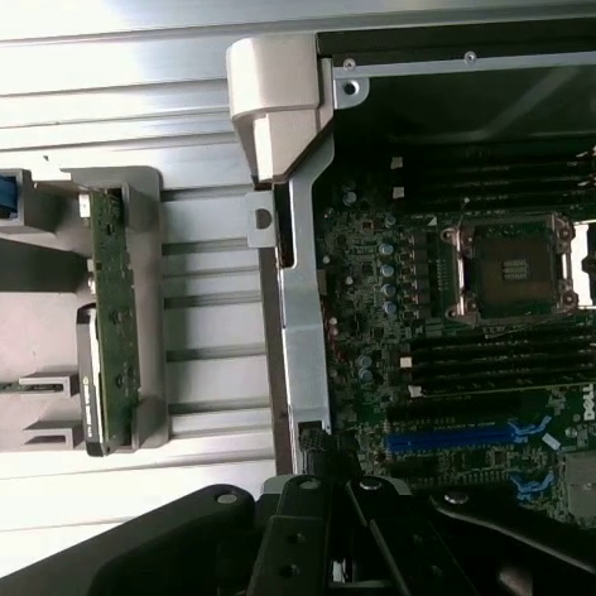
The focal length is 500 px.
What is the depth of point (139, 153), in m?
0.368
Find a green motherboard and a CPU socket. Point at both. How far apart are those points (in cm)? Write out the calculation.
Green motherboard: at (514, 299), depth ≈ 35.3 cm
CPU socket: at (512, 268), depth ≈ 35.2 cm
Offset in the image plane ≈ 2.3 cm
Depth offset = 35.3 - 35.2 = 0.1 cm
Total distance = √(offset in the image plane² + depth offset²) = √(2.3² + 0.1²) = 2.3 cm
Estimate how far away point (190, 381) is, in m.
0.371
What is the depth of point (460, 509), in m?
0.099
